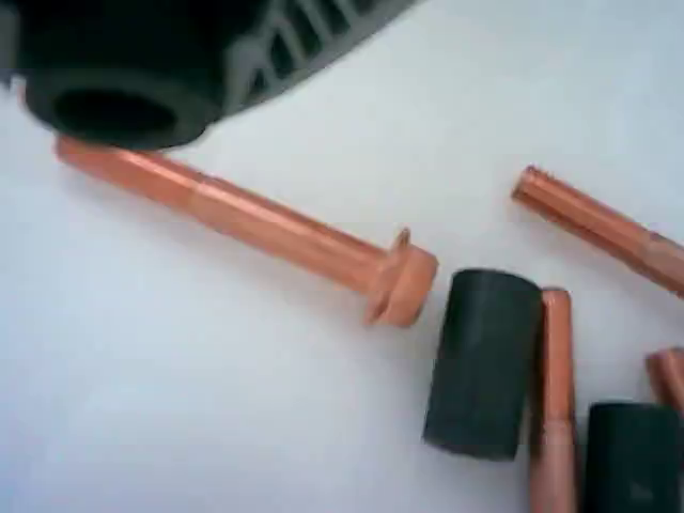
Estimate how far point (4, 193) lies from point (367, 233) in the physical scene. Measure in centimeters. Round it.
approx. 16 cm
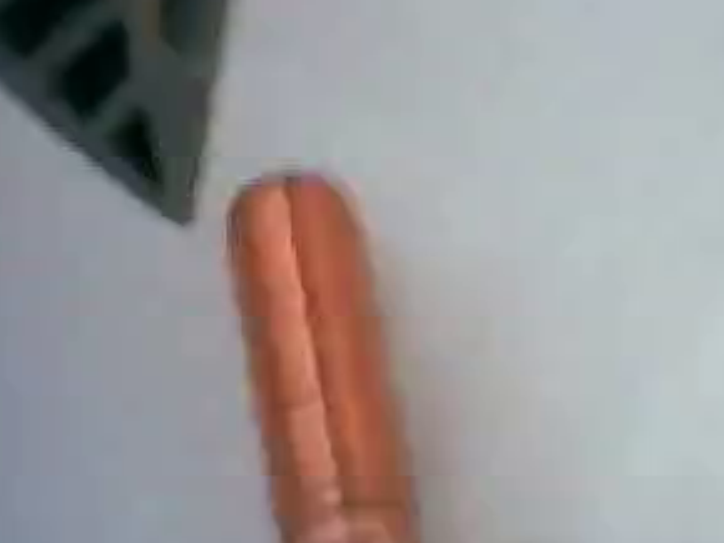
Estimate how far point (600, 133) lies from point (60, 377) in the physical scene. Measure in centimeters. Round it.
approx. 10 cm
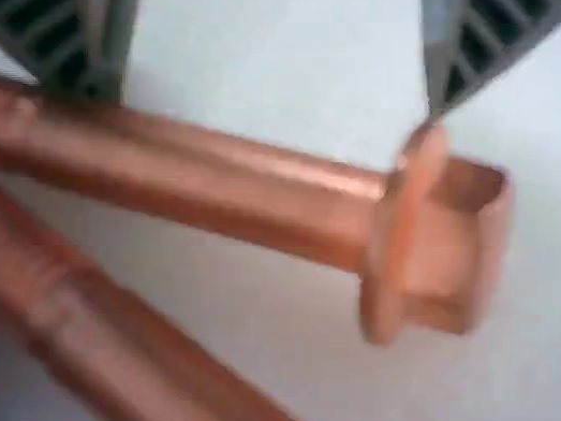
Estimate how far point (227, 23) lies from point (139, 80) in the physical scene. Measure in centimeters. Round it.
approx. 3 cm
